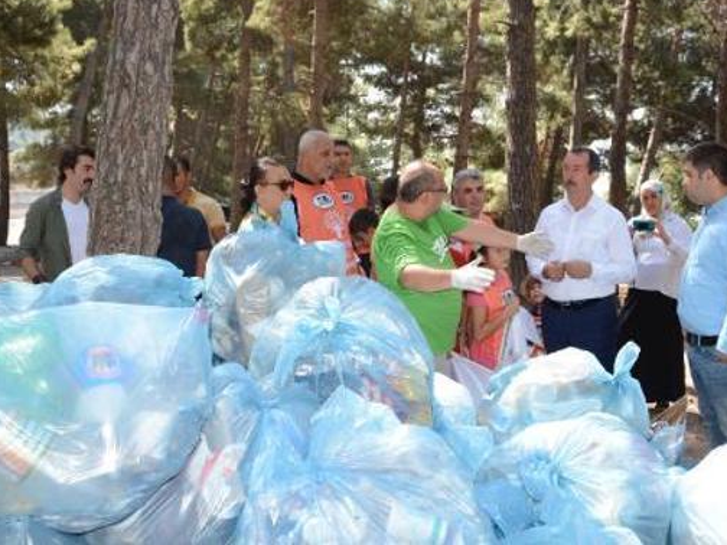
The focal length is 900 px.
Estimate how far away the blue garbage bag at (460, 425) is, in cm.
232.0
